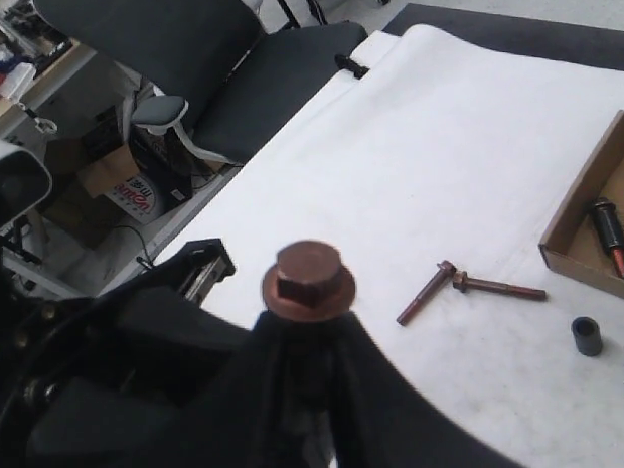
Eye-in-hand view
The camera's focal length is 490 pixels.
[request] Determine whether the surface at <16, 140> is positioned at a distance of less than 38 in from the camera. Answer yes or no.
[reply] No.
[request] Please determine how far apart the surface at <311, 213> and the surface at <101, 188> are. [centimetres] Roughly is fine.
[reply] 160 cm.
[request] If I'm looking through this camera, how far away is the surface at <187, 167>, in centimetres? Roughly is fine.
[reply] 212 cm.
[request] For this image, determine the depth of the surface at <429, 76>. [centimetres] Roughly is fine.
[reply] 63 cm.
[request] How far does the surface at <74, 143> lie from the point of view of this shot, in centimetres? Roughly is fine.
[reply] 195 cm.
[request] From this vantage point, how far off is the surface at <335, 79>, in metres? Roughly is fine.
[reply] 0.73 m.
